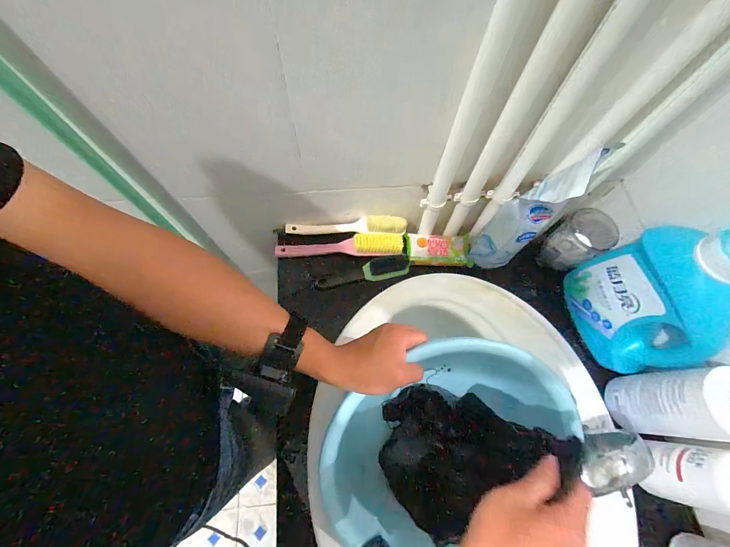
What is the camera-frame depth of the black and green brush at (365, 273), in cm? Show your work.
Opposite edges: (313, 283), (409, 263)
Physical span parallel to the image plane ≈ 17.2 cm
Apparent span = √((409 − 313)² + (283 − 263)²) = 98 px
Focal length ≈ 320 px
Distance = focal length × physical span / apparent span = 320 × 17.2 / 98 = 56.2 cm
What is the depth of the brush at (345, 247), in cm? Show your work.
Opposite edges: (276, 246), (404, 244)
Physical span parallel to the image plane ≈ 22.6 cm
Apparent span = √((404 − 276)² + (246 − 244)²) = 128 px
Distance = focal length × physical span / apparent span = 320 × 22.6 / 128 = 56.5 cm
